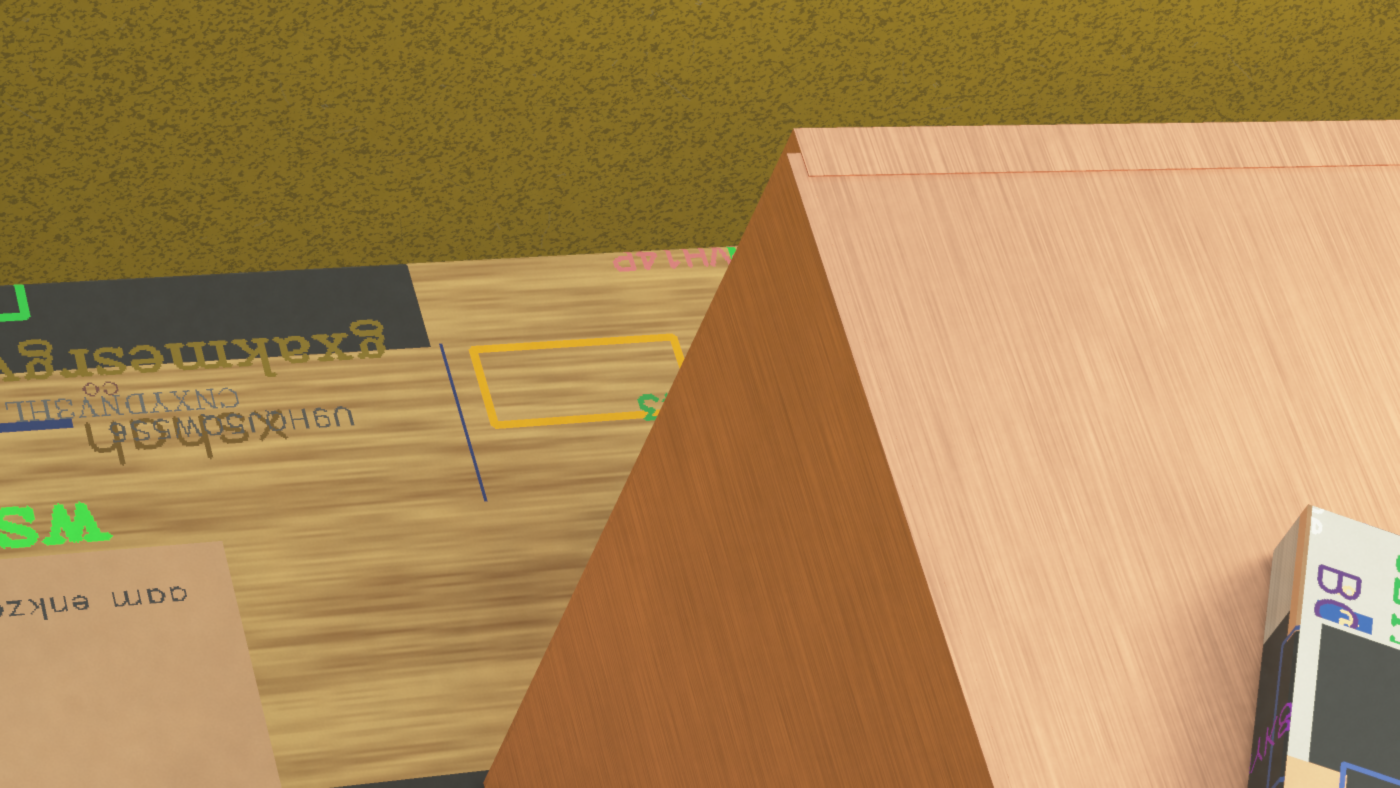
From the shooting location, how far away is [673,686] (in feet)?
2.970

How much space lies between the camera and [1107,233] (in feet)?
2.746

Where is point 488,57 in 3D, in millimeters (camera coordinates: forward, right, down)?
(1552, -93, -148)

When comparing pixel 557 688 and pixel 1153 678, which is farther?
pixel 557 688

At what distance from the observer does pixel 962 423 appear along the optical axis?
790mm

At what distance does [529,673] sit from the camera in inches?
43.10

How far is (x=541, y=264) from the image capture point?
1192mm

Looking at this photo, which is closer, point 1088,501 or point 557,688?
point 1088,501

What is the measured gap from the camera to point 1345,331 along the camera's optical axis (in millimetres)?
840

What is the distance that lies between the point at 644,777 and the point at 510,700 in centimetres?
16.5

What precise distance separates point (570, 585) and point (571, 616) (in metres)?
0.143

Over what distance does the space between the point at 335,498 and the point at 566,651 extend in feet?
0.516

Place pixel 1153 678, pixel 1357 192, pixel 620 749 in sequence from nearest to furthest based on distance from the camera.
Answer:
pixel 1153 678 → pixel 1357 192 → pixel 620 749

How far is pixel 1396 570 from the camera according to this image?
0.773m

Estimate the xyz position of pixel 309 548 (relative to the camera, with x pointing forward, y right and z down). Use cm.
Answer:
(109.9, -12.1, 4.8)

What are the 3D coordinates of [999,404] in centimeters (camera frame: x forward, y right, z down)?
(79.6, 6.7, 0.2)

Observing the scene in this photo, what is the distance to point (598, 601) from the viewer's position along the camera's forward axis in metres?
0.955

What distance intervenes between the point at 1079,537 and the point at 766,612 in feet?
0.316

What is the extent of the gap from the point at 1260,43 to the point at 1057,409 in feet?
3.102

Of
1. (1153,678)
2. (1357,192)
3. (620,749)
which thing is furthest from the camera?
(620,749)

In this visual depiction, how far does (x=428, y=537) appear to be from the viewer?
3.654ft

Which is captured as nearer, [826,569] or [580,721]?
[826,569]
